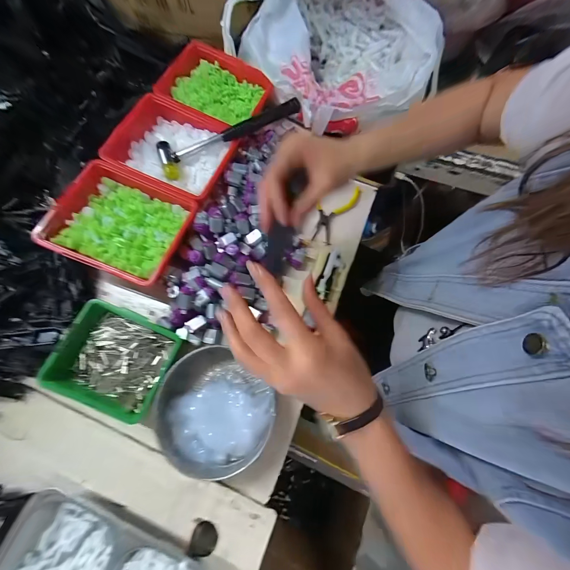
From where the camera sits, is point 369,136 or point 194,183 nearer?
point 369,136

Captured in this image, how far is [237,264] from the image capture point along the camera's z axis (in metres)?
0.349

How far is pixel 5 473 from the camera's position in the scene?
0.979ft

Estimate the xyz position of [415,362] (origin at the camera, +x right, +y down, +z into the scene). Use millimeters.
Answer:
(151, 90, 284)

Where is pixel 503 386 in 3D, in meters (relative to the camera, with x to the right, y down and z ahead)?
(0.164, 0.076, 0.184)

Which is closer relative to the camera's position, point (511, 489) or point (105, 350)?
point (511, 489)

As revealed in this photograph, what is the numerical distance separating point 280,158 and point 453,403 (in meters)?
0.273

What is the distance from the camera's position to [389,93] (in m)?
0.392

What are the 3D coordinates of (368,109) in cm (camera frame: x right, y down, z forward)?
(13.8, -29.0, 40.5)

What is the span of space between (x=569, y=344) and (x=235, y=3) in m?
0.664

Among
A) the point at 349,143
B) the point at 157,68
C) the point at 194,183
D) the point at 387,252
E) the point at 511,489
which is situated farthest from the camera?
the point at 387,252

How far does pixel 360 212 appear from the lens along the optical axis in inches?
16.39

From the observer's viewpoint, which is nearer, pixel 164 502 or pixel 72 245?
pixel 164 502

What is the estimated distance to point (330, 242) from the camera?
0.396m

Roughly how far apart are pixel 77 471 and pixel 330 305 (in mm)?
379

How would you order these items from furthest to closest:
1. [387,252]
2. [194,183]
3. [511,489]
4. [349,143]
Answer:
[387,252] > [194,183] > [349,143] > [511,489]

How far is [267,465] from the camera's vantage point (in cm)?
30.3

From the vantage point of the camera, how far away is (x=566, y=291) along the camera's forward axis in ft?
0.572

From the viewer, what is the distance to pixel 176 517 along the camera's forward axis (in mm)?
288

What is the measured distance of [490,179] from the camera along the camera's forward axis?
462mm

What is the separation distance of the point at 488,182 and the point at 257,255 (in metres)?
0.465

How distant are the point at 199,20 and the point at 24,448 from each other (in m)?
0.697

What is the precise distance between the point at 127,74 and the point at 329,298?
546 millimetres
